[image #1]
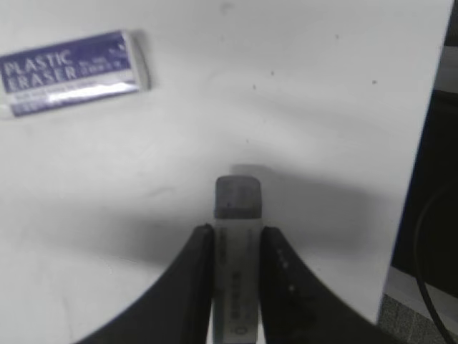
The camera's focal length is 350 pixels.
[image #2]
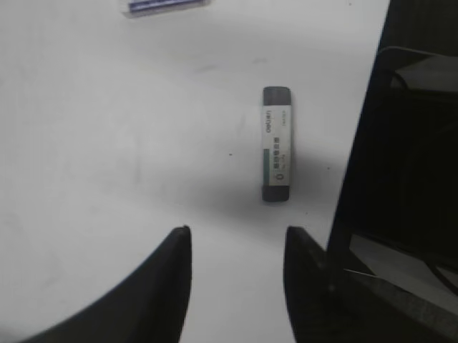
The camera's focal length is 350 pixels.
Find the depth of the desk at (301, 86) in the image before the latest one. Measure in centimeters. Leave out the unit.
12.1
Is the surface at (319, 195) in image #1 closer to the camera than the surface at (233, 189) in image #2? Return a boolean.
true
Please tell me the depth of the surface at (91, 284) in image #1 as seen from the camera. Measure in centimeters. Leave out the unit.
13.4
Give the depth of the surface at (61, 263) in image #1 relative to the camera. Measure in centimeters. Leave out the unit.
13.2
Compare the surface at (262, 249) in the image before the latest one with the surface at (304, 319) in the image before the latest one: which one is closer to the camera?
surface at (304, 319) in the image before the latest one
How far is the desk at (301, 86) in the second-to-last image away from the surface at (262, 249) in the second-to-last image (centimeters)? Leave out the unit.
5.6
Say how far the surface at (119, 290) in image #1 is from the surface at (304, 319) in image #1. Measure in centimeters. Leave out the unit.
8.9
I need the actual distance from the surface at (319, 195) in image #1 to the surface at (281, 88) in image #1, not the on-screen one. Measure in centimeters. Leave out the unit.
4.1
